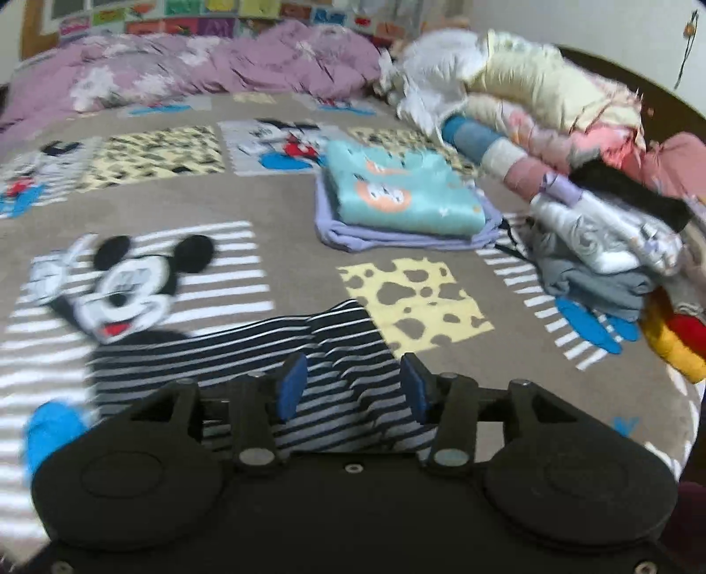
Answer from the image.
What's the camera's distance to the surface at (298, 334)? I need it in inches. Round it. 11 inches.
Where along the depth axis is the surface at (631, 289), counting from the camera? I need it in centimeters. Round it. 40 centimeters.
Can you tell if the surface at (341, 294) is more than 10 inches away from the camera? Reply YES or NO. YES.
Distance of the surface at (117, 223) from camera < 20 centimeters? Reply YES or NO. NO.
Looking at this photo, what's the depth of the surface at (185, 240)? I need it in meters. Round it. 0.34 meters.
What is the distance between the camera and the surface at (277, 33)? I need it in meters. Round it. 1.10 meters.
